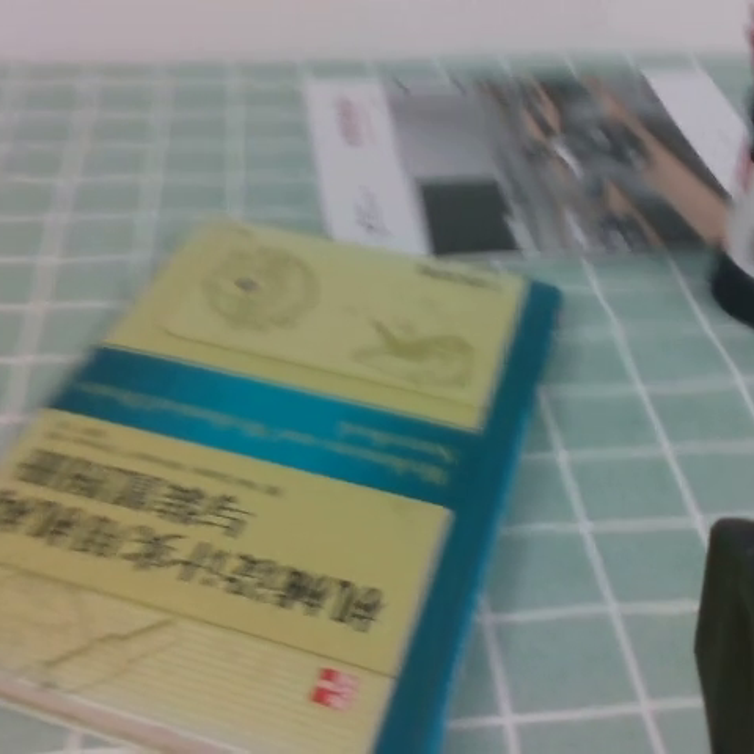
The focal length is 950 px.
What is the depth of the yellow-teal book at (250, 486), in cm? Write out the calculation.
Physical span ≈ 20.5 cm
Opposite edges: (29, 425), (487, 553)
Apparent span = √((487 − 29)² + (553 − 425)²) = 476 px
Distance from the camera = focal length × physical span ÷ apparent span = 950 × 20.5 ÷ 476 = 40.9 cm
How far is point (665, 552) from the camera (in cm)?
39.9
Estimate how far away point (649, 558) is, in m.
0.396
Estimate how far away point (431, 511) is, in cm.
38.3
